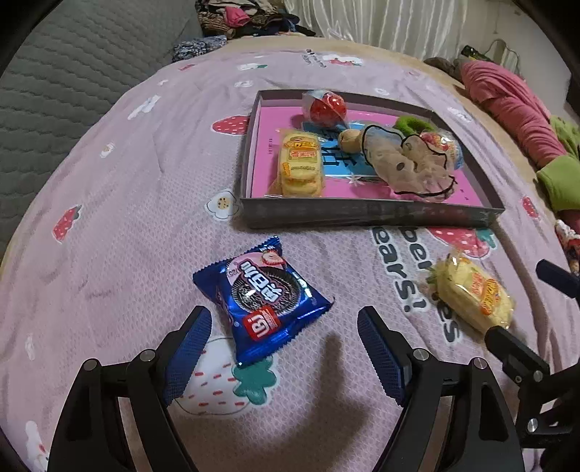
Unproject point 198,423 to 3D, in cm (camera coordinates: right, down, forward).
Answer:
(-5.7, 11.2, 10.3)

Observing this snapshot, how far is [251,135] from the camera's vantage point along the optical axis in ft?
0.745

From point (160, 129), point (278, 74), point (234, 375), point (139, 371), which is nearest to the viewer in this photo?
point (139, 371)

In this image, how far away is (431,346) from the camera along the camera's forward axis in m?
0.130

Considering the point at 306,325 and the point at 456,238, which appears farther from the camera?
the point at 456,238

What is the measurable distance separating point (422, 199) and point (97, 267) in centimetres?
30.2

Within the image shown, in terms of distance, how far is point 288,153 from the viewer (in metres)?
0.195

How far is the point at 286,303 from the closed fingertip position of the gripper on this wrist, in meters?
0.003

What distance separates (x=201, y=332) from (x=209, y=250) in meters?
0.085

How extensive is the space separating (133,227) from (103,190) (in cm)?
10.2

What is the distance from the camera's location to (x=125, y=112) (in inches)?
12.56

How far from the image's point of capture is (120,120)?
300mm

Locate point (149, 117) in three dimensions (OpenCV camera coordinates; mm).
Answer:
(-246, -236, 296)

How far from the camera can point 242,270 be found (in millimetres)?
144

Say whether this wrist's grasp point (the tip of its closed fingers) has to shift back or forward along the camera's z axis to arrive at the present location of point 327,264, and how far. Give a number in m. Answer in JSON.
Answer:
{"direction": "forward", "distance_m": 0.043}

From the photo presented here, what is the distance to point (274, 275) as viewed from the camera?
14.2 cm

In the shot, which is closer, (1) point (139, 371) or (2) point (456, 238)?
(1) point (139, 371)

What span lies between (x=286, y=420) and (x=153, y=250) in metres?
0.165

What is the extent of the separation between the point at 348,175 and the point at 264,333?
177mm

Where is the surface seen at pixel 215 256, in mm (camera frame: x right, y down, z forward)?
(-56, 6, 170)

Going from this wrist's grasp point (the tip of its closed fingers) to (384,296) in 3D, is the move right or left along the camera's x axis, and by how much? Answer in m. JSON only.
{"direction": "right", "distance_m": 0.075}

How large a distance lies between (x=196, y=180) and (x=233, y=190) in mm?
45

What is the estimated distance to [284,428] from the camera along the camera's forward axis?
4.20 inches

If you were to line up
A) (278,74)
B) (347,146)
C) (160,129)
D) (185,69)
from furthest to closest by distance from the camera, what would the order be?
1. (185,69)
2. (278,74)
3. (160,129)
4. (347,146)

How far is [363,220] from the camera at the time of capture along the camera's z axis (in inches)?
7.40

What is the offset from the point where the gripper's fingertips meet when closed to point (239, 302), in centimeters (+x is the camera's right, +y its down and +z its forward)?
(-2.8, -0.3, 0.0)
